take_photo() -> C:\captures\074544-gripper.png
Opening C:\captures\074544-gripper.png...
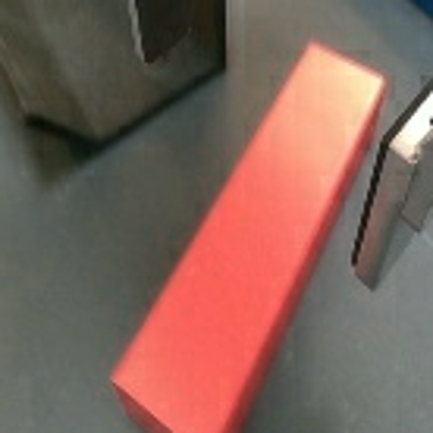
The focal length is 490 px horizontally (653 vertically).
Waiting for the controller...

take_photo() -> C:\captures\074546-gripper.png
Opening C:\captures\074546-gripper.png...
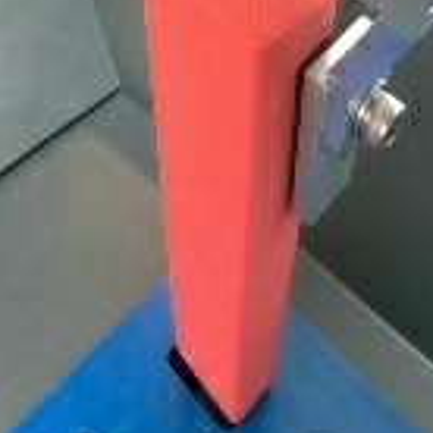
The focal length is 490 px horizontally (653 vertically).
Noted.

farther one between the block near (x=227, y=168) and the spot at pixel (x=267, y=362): spot at pixel (x=267, y=362)
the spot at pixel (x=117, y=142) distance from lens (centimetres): 39.3
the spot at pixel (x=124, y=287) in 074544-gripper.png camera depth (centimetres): 21.1
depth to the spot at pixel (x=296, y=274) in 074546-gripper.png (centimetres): 31.9
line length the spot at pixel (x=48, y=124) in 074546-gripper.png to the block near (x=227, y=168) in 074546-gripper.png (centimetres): 30.6
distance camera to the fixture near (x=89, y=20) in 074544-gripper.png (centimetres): 28.1
